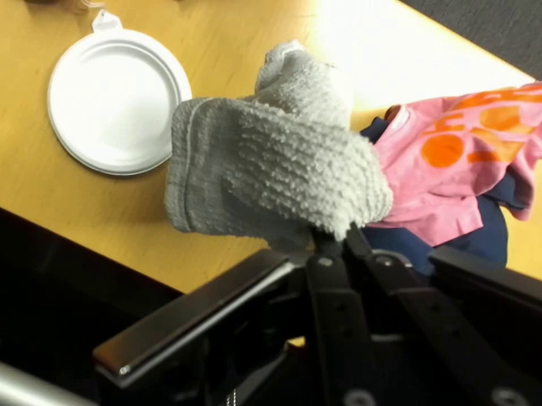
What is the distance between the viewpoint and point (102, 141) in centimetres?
52.6

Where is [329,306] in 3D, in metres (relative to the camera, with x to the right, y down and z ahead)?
(0.014, 0.024, 0.097)

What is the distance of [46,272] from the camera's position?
1.302 m

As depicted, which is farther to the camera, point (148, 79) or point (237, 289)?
point (148, 79)

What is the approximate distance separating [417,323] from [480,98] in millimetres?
403

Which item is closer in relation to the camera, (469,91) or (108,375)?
(108,375)

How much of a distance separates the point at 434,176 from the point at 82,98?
424 millimetres

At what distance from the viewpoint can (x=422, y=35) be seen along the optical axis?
53.4cm

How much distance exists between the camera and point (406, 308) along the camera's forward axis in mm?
96

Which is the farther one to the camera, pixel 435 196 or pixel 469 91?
pixel 469 91

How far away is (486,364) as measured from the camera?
0.077m

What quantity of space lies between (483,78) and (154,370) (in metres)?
0.587

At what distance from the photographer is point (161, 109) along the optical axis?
1.721 ft

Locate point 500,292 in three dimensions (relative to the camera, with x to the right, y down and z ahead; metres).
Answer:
(0.060, 0.024, 0.110)

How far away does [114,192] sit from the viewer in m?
0.538

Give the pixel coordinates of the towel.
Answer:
(280, 164)

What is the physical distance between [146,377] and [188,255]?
1.576 ft

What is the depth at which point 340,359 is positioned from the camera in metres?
0.079
